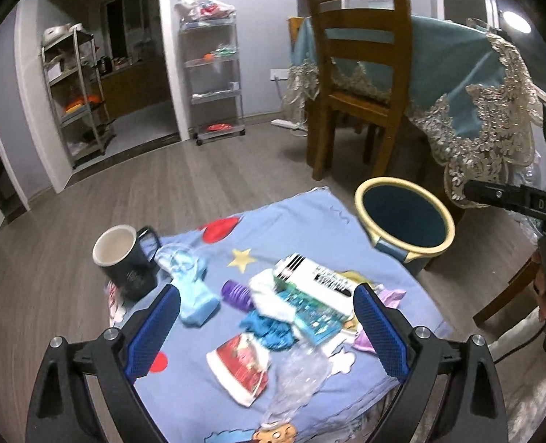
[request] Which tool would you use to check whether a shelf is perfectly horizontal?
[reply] A spirit level.
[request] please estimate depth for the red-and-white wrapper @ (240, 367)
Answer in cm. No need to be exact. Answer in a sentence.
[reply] The red-and-white wrapper @ (240, 367) sits about 24 centimeters away.
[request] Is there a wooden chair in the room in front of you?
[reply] Yes, there is.
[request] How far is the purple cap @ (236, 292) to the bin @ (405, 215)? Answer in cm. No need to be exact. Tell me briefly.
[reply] approx 51 centimeters
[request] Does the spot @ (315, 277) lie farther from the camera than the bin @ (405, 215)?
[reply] No.
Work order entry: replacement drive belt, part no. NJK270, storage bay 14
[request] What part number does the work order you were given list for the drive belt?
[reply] NJK270
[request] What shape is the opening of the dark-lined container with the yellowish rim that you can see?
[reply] Its opening is round.
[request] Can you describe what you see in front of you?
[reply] A light blue patterned cloth lies on a wood-look floor with a dark mug, crumpled cloths and packets on it, near a round bin, a wooden chair and a table with a lace-edged cover.
